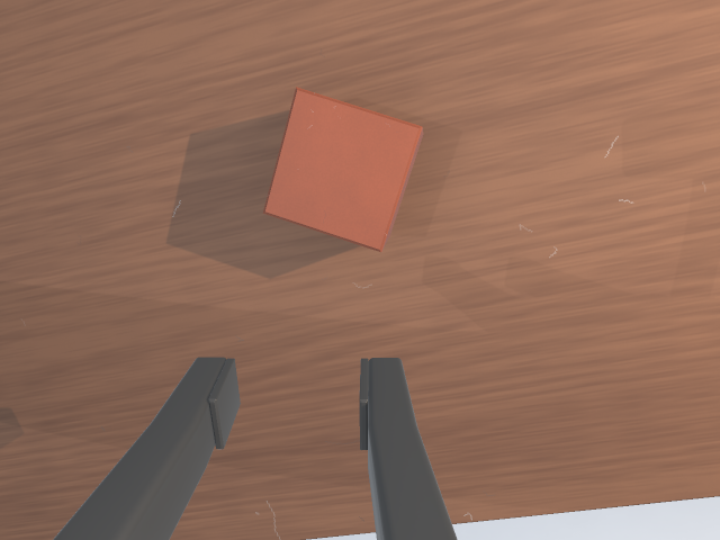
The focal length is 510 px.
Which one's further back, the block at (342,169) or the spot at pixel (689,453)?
The spot at pixel (689,453)
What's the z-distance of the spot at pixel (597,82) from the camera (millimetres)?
248 millimetres
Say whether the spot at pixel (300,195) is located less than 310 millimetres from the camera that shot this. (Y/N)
Y
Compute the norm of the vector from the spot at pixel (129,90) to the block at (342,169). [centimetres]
14.4 centimetres
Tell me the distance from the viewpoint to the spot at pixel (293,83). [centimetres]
26.6 centimetres
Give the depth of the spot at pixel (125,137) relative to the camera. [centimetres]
28.4 centimetres
